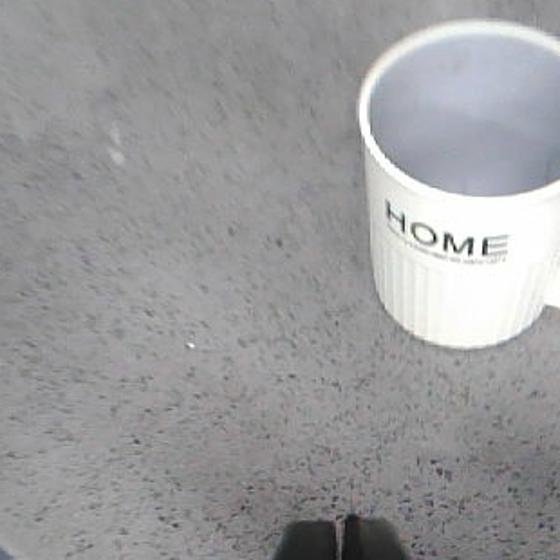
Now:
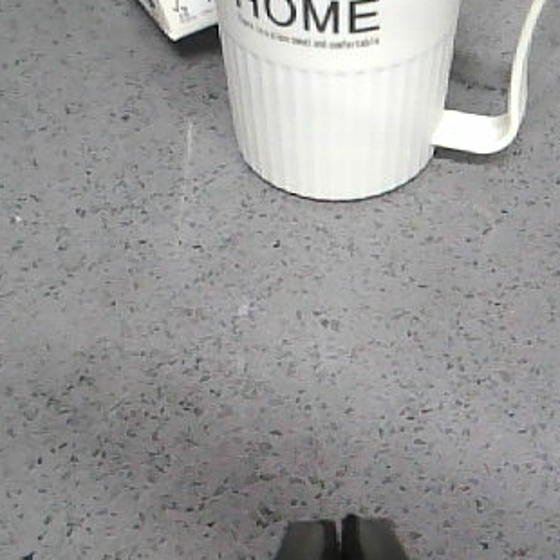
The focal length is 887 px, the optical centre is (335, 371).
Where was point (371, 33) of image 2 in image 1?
[500, 255]
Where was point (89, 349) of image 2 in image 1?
[247, 481]
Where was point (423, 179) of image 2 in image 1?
[535, 329]
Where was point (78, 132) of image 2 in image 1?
[240, 257]
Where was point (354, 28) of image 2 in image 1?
[486, 252]
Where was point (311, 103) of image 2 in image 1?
[443, 291]
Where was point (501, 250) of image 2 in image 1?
out of view
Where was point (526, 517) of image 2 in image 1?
out of view
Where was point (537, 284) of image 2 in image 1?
out of view
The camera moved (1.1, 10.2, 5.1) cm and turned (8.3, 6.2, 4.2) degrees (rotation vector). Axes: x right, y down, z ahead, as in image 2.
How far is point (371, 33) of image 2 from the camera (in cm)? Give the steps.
Same point in image 1: (500, 255)
Lens distortion: small
Without the rotation = (500, 255) rotated by (-8.3, -6.2, -4.2) degrees = (397, 377)
Disparity in y = 377 − 33 = 344 px
Pixels from centre = 377 − 371 = 6 px
Depth = (focal length × move down − pixels from centre × move ahead) ÷ disparity = (887 × 10.2 − 6 × 5.1) ÷ 344 = (9047.4 − 30.6) ÷ 344 = 9016.8 ÷ 344 = 26.2 cm
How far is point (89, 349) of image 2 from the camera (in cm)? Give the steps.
Same point in image 1: (247, 481)
Lens distortion: small
Without the rotation = (247, 481) rotated by (-8.3, -6.2, -4.2) degrees = (158, 628)
Disparity in y = 628 − 349 = 279 px
Pixels from centre = 628 − 371 = 257 px
Depth = (focal length × move down − pixels from centre × move ahead) ÷ disparity = (887 × 10.2 − 257 × 5.1) ÷ 279 = (9047.4 − 1310.7) ÷ 279 = 7736.7 ÷ 279 = 27.7 cm
